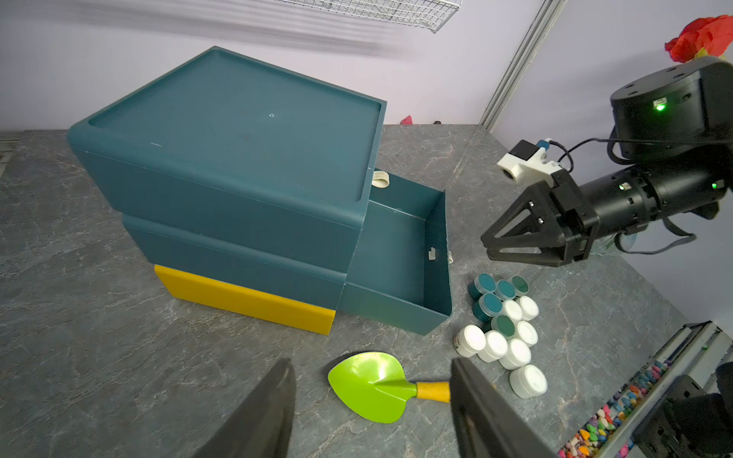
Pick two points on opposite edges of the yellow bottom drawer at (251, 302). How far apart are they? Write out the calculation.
Real size ≈ 19.4 cm
Edge pixels: (160, 279), (331, 323)
Apparent size = √((331 - 160)² + (323 - 279)²) = 177 px
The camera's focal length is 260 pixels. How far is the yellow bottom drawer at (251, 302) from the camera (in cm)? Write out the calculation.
Distance from the camera = focal length · real size / apparent size = 260 · 19.4 / 177 = 28.5 cm
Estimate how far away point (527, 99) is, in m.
0.796
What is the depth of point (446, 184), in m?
0.632
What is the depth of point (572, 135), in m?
0.702
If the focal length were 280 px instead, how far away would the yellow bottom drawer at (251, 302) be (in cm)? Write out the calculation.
Distance from the camera = focal length · real size / apparent size = 280 · 19.4 / 177 = 30.7 cm
